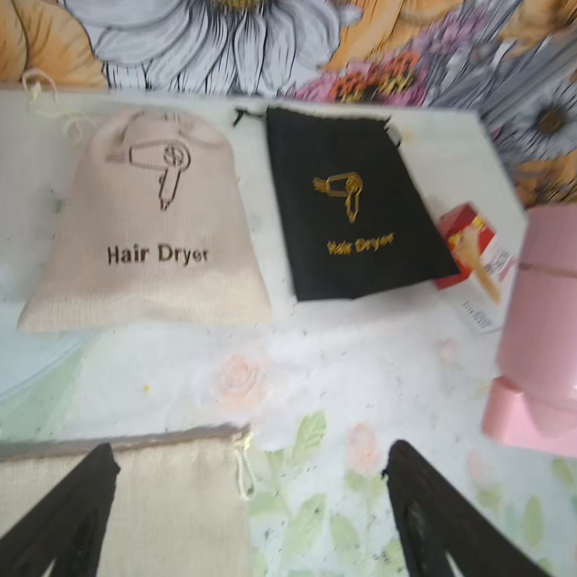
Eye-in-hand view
Ignoring sideways offset, the black pouch at (x=364, y=241) is ahead of the fingertips along the gripper's axis by 0.334 metres.
The beige pouch at (x=152, y=251) sits 0.195 metres from the gripper's fingertips.
